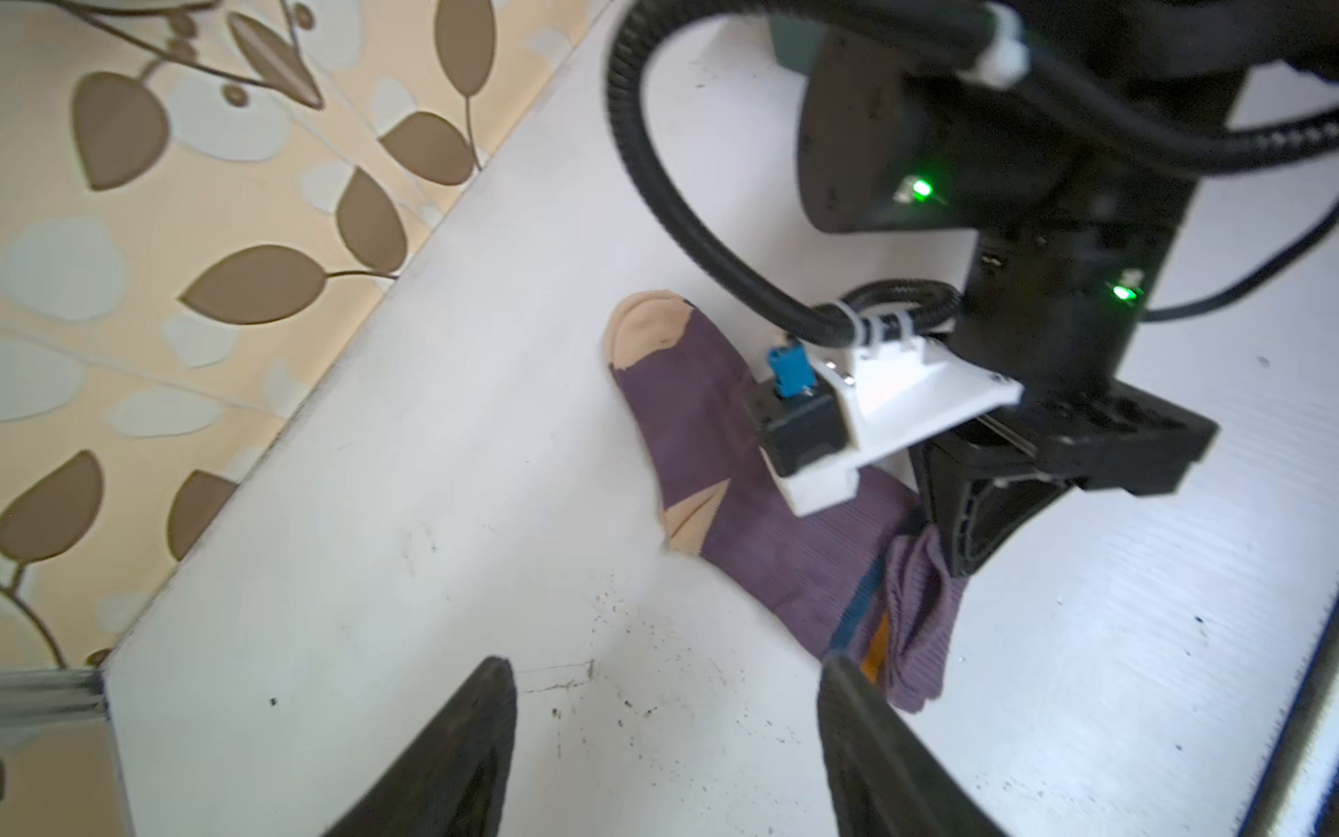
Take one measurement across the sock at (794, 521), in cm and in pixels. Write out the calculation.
Physical size: about 26.3 cm
Opposite edges: (611, 366), (947, 650)
Size in pixels = sqrt((947 - 611)^2 + (650 - 366)^2) = 440 px
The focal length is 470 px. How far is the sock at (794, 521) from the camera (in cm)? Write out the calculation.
Distance from the camera = focal length * physical size / size in pixels = 470 * 26.3 / 440 = 28.1 cm
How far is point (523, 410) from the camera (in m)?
0.391
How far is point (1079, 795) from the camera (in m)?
0.201
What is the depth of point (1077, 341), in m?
0.158
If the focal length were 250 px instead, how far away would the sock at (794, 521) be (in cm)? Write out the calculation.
Distance from the camera = focal length * physical size / size in pixels = 250 * 26.3 / 440 = 14.9 cm
